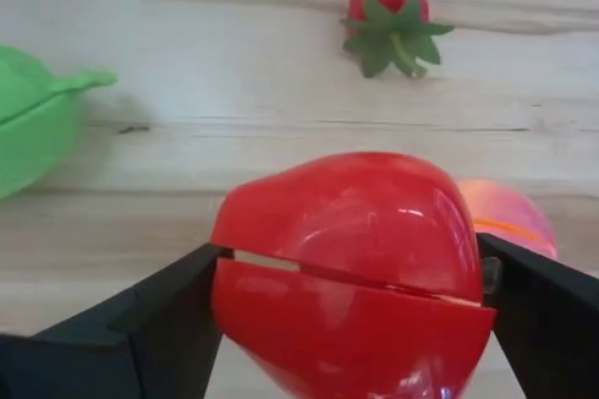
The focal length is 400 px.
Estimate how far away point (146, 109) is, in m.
0.157
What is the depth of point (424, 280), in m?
0.075
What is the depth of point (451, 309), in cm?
7.3
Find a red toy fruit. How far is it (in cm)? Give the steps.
Pixel: (364, 326)
Edges: (215, 275), (481, 275)
Size in pixels = 481 - 215 = 266 px
Real size ≈ 5.4 cm
Distance from the camera = focal length × real size / size in pixels = 400 × 5.4 / 266 = 8.1 cm
